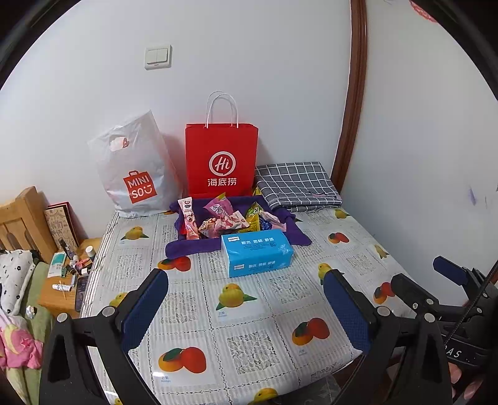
(1) With an aperture of 20 centimeters, is the gripper wide enough for the blue tissue pack seen at 256,252?
Solution: yes
(2) To place the blue tissue pack seen at 256,252 at the red paper bag seen at 221,159, would a person move it down or up in the picture?
Solution: up
(3) If the robot picked up the white plastic bag seen at 133,168, which horizontal direction would it need to carry it to reach the red paper bag seen at 221,159?
Solution: right
(4) To land on the white plastic bag seen at 133,168, should the purple cloth seen at 193,246 move up or down on screen?
Solution: up
(5) Taking the blue tissue pack seen at 256,252 as reference, does the white plastic bag seen at 133,168 lie to the right or left of it in the picture?
Solution: left
(6) Given the location of the purple cloth seen at 193,246, what camera-frame translation (left/right, up/down, forward/back) would bring the long pink stick packet seen at 189,218 to it? Measure in centimeters. Use signs: + is right and down and forward.
Solution: (1.4, 7.0, -1.7)
(7) What horizontal direction, left or right, takes the snacks seen at 224,219 to the white plastic bag seen at 133,168 in this picture?
Solution: left
